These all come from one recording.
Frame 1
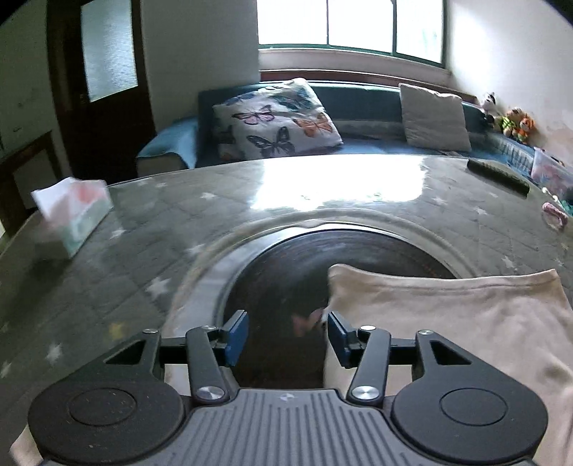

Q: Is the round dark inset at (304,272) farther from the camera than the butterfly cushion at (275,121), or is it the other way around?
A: The butterfly cushion is the more distant one.
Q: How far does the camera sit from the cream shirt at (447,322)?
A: Estimated at 19 cm.
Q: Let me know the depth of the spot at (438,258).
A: Around 25 cm.
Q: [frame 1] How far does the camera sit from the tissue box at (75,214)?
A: I'd estimate 26 cm.
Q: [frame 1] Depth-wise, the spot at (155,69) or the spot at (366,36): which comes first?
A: The spot at (155,69) sits closer.
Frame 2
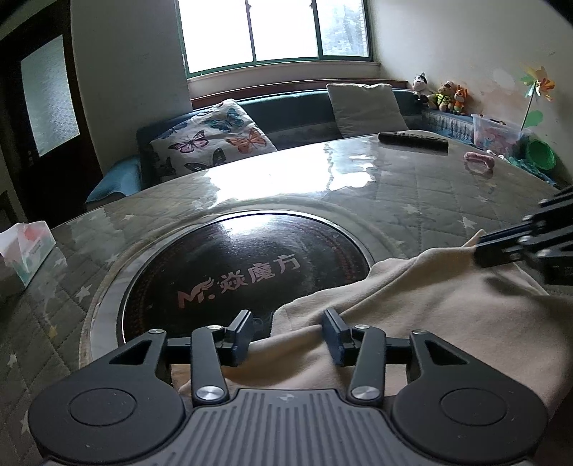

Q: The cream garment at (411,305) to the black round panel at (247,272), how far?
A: I get 14 cm.
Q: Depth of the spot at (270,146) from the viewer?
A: It's roughly 148 cm from the lens.
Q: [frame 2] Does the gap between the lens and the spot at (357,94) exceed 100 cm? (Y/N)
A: Y
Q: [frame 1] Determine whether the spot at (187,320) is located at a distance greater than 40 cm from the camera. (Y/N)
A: N
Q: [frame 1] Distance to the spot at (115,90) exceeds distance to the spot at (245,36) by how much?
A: Something like 28 cm.
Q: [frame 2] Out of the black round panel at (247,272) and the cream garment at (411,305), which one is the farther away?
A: That would be the black round panel.
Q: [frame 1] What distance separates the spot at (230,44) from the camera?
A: About 132 cm from the camera.
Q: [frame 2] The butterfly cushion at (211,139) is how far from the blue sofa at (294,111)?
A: I'd say 68 cm.
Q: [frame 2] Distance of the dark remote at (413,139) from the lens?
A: 50 cm.
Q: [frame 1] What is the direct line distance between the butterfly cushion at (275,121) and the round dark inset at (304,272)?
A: About 126 cm apart.
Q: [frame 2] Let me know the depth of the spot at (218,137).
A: About 135 cm from the camera.
